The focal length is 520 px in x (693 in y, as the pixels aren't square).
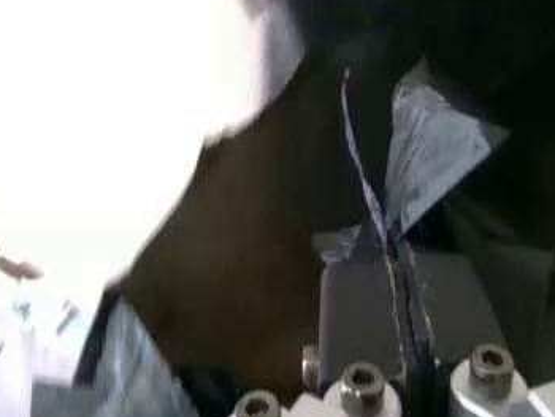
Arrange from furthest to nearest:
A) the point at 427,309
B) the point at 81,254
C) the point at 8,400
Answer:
the point at 8,400, the point at 81,254, the point at 427,309

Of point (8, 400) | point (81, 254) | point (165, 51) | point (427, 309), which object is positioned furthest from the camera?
point (8, 400)

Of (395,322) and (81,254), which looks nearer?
(395,322)

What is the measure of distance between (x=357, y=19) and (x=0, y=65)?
39.5 cm

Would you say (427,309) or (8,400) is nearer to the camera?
(427,309)

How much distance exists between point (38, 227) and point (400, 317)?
2.109 ft

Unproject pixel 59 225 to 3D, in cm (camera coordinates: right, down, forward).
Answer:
(-25.8, 1.7, 64.6)

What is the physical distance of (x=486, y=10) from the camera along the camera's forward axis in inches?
10.40

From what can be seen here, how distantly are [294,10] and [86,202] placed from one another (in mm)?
373

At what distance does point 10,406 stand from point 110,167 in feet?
2.956

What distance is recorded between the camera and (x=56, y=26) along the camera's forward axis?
467 millimetres

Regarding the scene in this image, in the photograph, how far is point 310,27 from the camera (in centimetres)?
29.7

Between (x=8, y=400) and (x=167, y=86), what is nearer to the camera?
(x=167, y=86)

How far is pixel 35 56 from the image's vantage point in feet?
1.644

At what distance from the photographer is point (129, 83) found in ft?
1.519

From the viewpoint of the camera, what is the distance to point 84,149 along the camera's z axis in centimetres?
54.2

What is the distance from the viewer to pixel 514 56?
0.879 ft

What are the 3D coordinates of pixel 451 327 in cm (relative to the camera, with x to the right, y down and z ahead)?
(3.5, 1.8, 10.0)

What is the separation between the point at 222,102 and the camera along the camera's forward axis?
0.427 meters

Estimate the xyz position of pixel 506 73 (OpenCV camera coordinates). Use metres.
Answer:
(0.125, -0.055, 0.272)

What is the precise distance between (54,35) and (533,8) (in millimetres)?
391

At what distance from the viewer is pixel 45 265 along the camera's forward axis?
0.719 metres

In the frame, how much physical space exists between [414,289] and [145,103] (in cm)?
39.1
